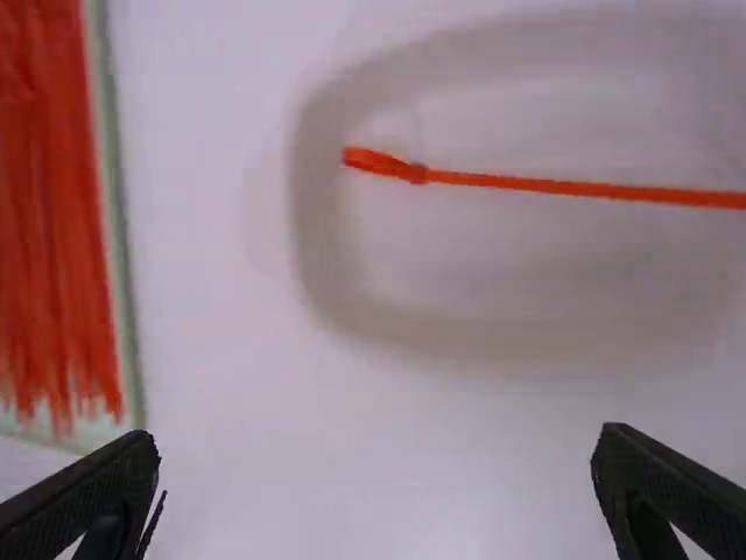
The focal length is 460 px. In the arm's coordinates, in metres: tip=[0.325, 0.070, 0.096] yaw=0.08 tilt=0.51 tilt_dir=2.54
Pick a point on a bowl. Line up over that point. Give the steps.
Bowl: at (490, 281)
Going straight down, the gripper lands at: (491, 322)
Offset right in the image: about -0.001 m
Offset up in the image: about 0.019 m
Image right, in the arm's axes = (cos(yaw), sin(yaw)) = (cos(0.08), sin(0.08)) = (0.997, 0.080)
Image up, in the arm's axes = (-sin(yaw), cos(yaw)) = (-0.080, 0.997)
Move = offset right * image right + offset up * image up = -0.001 * (0.997, 0.080) + 0.019 * (-0.080, 0.997) = (-0.003, 0.019) m
Goal = tip + move = (0.325, 0.070) + (-0.003, 0.019) = (0.322, 0.089) m
Length of the move = sqrt((-0.003)^2 + 0.019^2) = 0.019 m
Lined up to begin with (within 0.02 m)? 0.019 < 0.02, so yes
